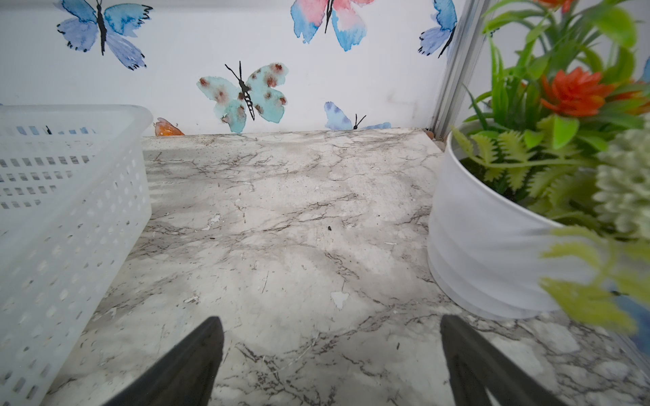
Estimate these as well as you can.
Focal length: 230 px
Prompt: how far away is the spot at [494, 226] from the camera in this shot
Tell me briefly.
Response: 128 mm.

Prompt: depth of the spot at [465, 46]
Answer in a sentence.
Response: The camera is 377 mm from the spot at [465, 46].

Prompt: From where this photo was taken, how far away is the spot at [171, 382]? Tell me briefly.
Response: About 69 mm.

